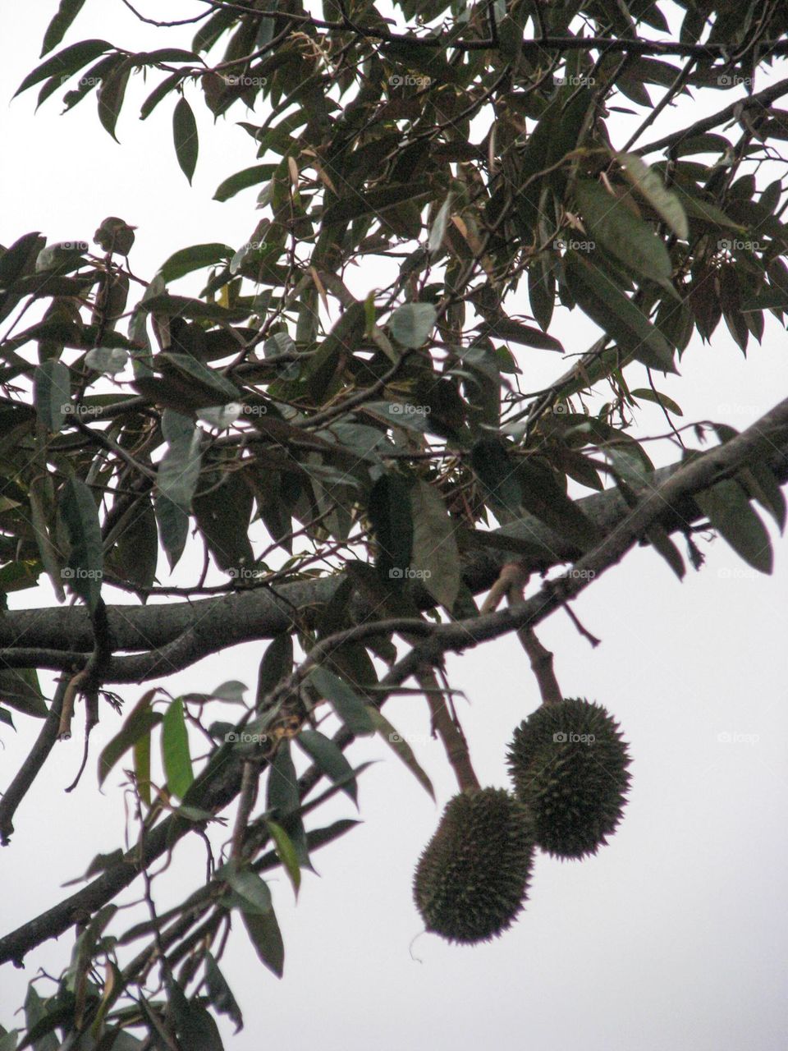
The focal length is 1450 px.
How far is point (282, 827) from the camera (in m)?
1.288
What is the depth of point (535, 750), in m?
1.644
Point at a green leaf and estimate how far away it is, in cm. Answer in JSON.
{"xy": [82, 541], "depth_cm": 152.7}
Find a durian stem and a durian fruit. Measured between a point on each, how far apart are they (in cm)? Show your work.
Durian stem: pixel (536, 652), depth ≈ 153.5 cm
Durian fruit: pixel (571, 775), depth ≈ 161.2 cm
Difference in the image plane ≈ 15.1 cm
Depth difference = 161.2 − 153.5 = 7.7 cm
Total distance = √(difference in the image plane² + depth difference²) = √(15.1² + 7.7²) = 16.9 cm
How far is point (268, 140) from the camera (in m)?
2.039
